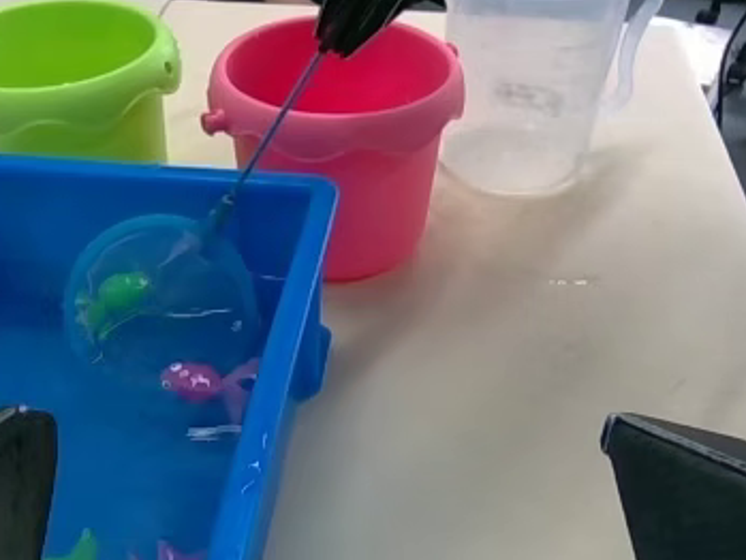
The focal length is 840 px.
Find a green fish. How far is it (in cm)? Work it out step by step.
Pixel: (122, 296)
Edge pixels: (83, 324), (148, 275)
Span in pixels = sqrt((148 - 83)^2 + (324 - 275)^2) = 81 px
Real span ≈ 3.3 cm
Distance = focal length * real span / span in pixels = 840 * 3.3 / 81 = 34.2 cm
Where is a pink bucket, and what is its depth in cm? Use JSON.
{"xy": [364, 129], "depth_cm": 33.7}
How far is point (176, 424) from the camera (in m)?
0.32
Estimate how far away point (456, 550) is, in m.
0.30
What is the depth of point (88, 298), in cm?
34.3
